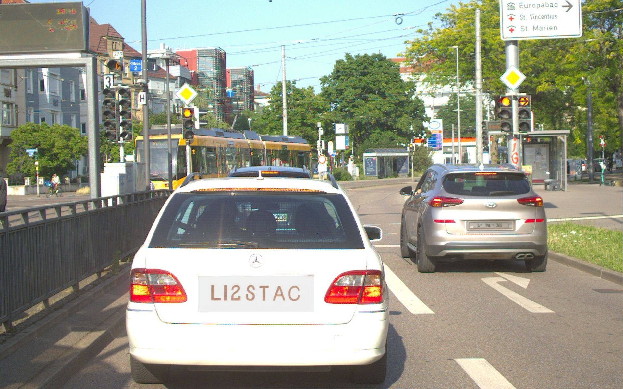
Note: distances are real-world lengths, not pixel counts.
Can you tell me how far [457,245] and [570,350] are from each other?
6219 mm

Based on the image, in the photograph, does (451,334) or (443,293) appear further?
(443,293)

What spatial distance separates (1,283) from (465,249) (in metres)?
8.57

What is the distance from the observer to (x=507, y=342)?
1004 cm

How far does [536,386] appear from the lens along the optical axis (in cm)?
794

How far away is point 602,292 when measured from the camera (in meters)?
14.2

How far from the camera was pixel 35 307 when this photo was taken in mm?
9670

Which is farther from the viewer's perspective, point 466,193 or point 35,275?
point 466,193

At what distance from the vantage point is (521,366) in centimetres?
888

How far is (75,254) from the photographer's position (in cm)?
1146

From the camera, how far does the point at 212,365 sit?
22.1 ft

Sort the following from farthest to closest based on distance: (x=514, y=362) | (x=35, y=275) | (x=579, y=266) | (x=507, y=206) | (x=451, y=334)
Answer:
1. (x=579, y=266)
2. (x=507, y=206)
3. (x=451, y=334)
4. (x=35, y=275)
5. (x=514, y=362)

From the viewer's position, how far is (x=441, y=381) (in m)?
8.23

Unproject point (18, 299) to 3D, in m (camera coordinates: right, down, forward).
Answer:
(-2.37, 0.88, 9.06)

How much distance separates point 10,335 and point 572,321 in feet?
18.6

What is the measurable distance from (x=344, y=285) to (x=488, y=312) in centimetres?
565

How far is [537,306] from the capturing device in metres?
12.7

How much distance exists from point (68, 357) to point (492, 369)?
326 centimetres

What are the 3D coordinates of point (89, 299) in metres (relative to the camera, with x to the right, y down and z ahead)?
(-2.23, 1.10, 11.25)

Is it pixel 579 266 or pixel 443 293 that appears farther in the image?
pixel 579 266

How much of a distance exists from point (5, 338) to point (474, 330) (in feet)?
14.7

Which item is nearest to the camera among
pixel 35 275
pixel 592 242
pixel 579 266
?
pixel 35 275

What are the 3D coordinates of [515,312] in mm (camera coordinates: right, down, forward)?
(2253, 1332, 12173)
